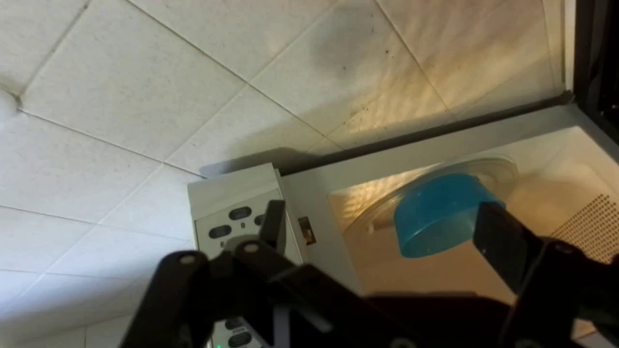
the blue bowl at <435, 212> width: 10.2 cm
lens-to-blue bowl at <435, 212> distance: 33.9 cm
